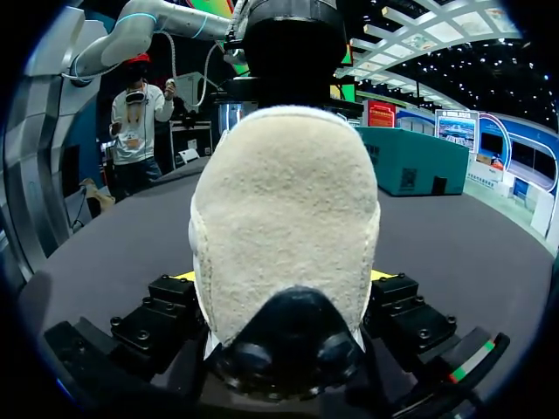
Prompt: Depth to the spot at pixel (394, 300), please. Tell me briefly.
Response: Depth: 0.06 m.

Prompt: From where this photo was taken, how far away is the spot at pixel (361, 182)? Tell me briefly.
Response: It's about 0.06 m away.

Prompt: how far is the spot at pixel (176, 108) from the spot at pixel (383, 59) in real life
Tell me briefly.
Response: 6.72 m

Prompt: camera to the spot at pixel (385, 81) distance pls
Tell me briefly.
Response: That's 5.45 m.

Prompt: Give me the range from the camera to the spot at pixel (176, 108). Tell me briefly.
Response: The spot at pixel (176, 108) sits about 1.74 m away.

